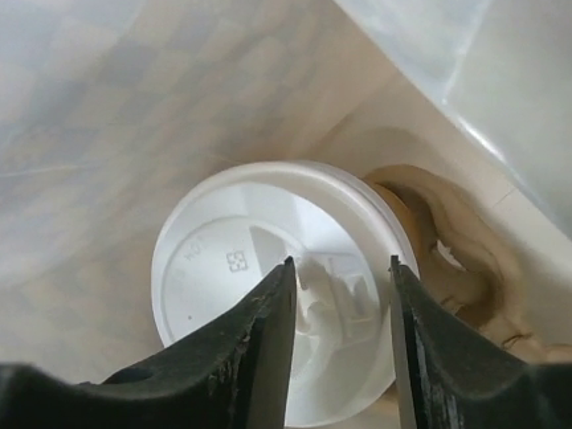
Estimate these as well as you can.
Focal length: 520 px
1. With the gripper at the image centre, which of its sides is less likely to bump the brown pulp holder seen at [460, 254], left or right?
Left.
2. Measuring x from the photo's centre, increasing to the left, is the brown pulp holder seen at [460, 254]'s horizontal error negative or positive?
Negative.
